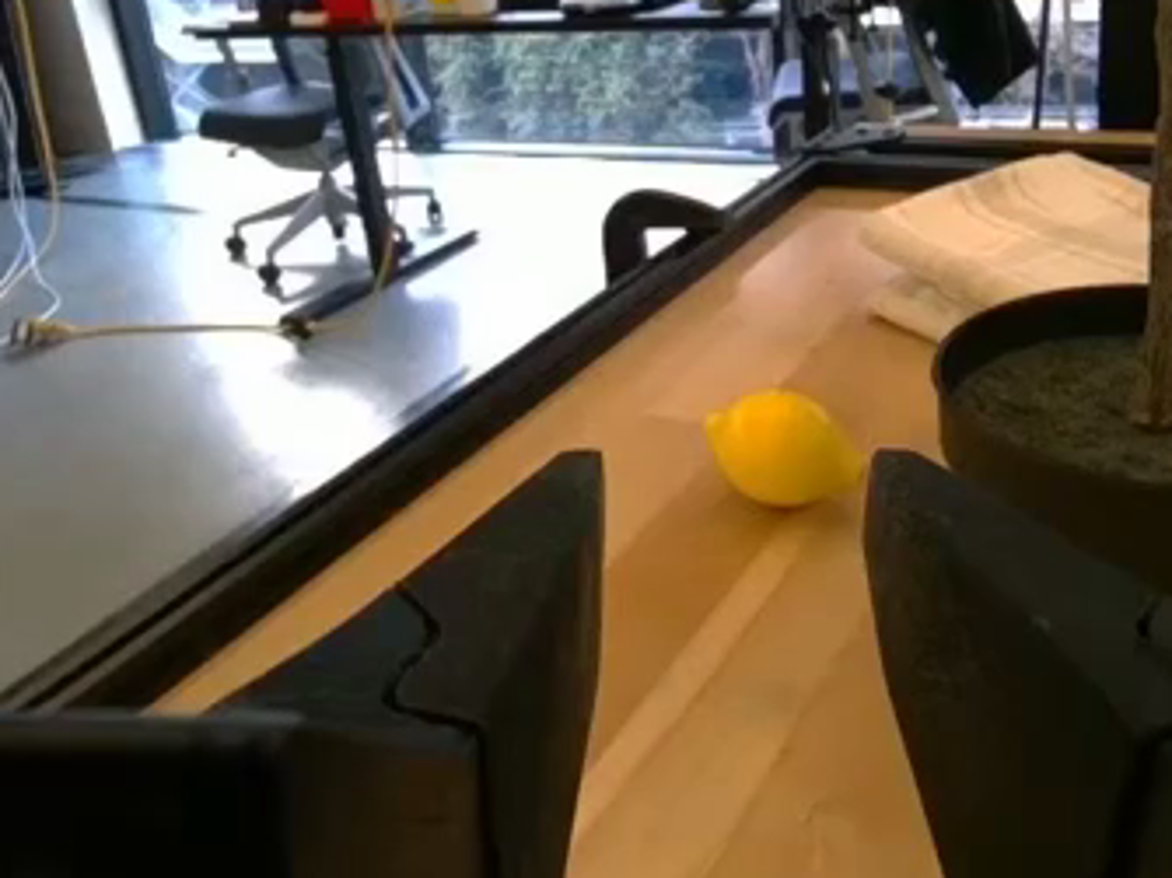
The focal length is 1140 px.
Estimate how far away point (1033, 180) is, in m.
0.619
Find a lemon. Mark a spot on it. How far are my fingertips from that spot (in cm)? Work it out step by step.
Where the fingertips would meet: pixel (745, 506), depth ≈ 11.0 cm
Lemon: pixel (778, 445), depth ≈ 42.1 cm
Ahead = object depth − fingertip depth = 42.1 − 11.0 = 31.1 cm
Right of the fingertips ≈ 4.1 cm
Down from the fingertips ≈ 3.2 cm
Total distance = √(ahead² + right² + down²) = √(31.1² + 4.1² + 3.2²) = 31.5 cm
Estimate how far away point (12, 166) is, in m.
4.150
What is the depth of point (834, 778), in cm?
31.1
